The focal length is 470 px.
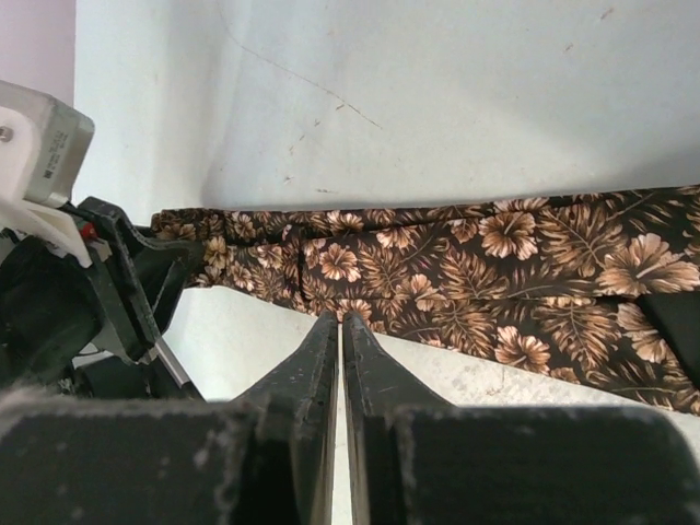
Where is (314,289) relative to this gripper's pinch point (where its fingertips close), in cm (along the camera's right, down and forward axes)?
(-1.7, -0.3, 12.5)

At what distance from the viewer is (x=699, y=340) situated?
6.16 inches

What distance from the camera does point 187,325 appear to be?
42.7 centimetres

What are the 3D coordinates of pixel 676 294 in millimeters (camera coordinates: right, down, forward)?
(109, 11, 158)

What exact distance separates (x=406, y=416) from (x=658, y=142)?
166 mm

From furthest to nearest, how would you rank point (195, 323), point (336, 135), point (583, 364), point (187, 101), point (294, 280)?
point (195, 323) → point (187, 101) → point (294, 280) → point (336, 135) → point (583, 364)

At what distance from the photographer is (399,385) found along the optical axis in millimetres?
86

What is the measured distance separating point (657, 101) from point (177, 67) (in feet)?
1.036

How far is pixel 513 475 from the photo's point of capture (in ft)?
0.103

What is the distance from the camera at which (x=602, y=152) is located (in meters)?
0.170

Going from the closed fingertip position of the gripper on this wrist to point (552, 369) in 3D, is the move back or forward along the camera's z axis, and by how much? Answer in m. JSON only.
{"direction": "forward", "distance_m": 0.044}

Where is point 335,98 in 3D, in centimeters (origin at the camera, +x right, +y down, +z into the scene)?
(-0.8, -8.7, 25.0)

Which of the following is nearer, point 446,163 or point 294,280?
point 446,163

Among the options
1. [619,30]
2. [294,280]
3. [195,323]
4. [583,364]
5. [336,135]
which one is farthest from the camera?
[195,323]

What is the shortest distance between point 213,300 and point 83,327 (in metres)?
0.154

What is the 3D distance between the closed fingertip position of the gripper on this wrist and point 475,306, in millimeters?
84

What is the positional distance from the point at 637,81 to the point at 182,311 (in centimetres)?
38.3

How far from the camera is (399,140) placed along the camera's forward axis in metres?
0.228

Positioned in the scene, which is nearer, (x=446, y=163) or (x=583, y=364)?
(x=583, y=364)

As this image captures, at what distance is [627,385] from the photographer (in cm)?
17.5

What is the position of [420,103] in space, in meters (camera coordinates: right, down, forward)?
(0.032, -0.073, 0.216)

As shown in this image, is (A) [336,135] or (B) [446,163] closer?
(B) [446,163]

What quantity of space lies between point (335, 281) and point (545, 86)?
14.1 centimetres

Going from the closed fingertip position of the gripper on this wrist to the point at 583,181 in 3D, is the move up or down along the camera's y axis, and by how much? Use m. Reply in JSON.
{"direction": "up", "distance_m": 0.048}

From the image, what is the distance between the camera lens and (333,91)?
0.250 m

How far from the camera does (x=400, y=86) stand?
221 millimetres

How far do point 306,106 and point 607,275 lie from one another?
0.178 metres
